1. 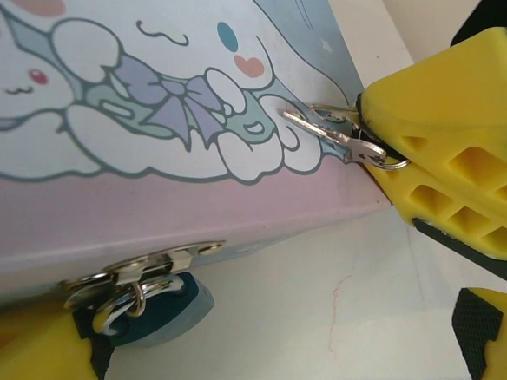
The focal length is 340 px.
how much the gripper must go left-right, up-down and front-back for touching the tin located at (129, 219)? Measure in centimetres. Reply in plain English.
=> Move 2.4 cm left, 4.5 cm up and 2.6 cm back.
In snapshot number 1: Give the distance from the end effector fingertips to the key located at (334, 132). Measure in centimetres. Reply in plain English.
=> The gap is 4.8 cm.
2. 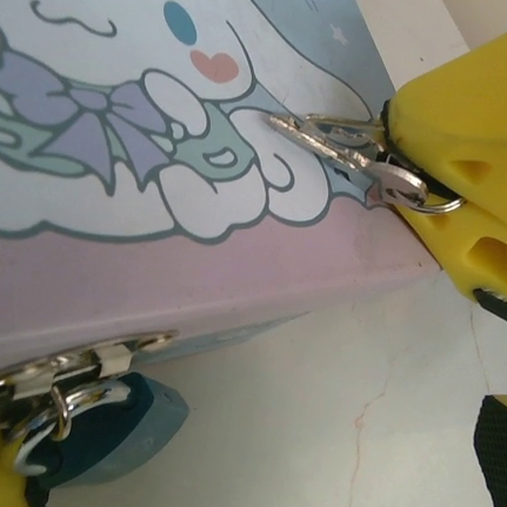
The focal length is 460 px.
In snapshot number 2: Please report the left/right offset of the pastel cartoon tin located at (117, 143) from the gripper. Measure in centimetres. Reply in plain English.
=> About 1.8 cm left, I think.
